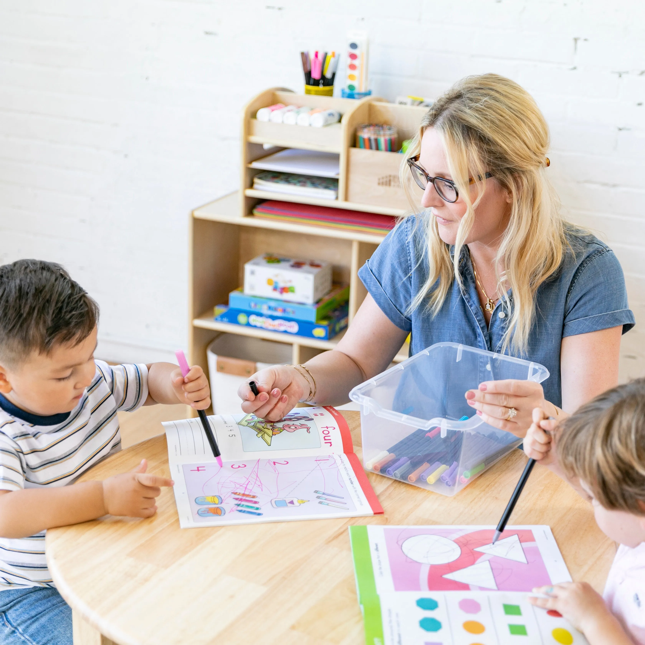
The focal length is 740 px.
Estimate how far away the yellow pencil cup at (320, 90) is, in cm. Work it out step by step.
Edges: (304, 89), (333, 91)
True size parallel to the image plane ≈ 9.0 cm
Apparent size = sqrt((333 - 304)^2 + (91 - 89)^2) = 29 px
Distance from the camera = focal length * true size / apparent size = 740 * 9.0 / 29 = 229.7 cm
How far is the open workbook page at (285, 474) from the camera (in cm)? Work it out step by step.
Edges: (171, 477), (360, 463)
True size parallel to the image plane ≈ 28.7 cm
Apparent size = sqrt((360 - 171)^2 + (477 - 463)^2) = 190 px
Distance from the camera = focal length * true size / apparent size = 740 * 28.7 / 190 = 111.8 cm
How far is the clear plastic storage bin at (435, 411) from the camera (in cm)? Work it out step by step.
Edges: (363, 382), (541, 382)
True size parallel to the image plane ≈ 27.5 cm
Apparent size = 541 - 363 = 178 px
Distance from the camera = focal length * true size / apparent size = 740 * 27.5 / 178 = 114.3 cm
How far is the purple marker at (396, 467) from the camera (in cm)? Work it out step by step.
Edges: (386, 474), (407, 456)
True size parallel to the image plane ≈ 4.2 cm
Apparent size = sqrt((407 - 386)^2 + (474 - 456)^2) = 28 px
Distance from the camera = focal length * true size / apparent size = 740 * 4.2 / 28 = 111.0 cm
